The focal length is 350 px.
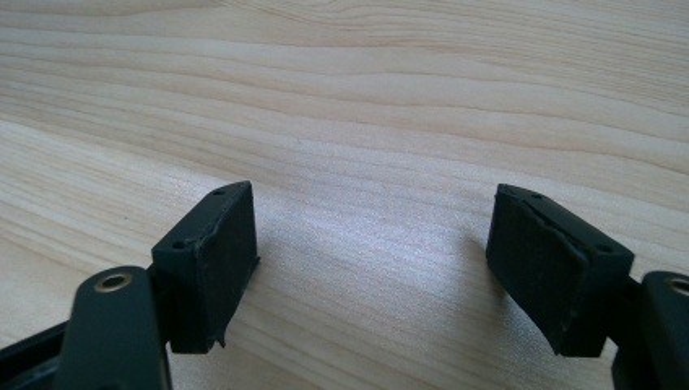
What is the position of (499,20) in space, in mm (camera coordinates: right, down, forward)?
(70, -79, 158)

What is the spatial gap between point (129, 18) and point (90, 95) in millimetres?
45

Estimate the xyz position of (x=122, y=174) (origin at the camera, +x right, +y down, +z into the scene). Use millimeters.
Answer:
(-74, -7, 118)

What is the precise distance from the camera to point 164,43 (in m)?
0.149

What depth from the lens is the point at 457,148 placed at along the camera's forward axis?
12.4 centimetres

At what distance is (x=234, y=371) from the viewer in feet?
0.296

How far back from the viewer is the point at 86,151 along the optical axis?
0.400ft

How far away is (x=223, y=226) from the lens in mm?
73

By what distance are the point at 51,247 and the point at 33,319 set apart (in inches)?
0.82

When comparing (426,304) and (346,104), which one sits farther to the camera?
(346,104)

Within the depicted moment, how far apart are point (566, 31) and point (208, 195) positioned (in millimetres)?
165

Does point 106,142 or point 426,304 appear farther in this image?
point 106,142

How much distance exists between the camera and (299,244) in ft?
0.351

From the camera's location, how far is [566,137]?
5.01 inches

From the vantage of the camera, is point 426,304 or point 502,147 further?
point 502,147

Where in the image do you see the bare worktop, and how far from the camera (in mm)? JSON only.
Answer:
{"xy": [364, 98], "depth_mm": 135}

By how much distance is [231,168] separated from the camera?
12.0 centimetres
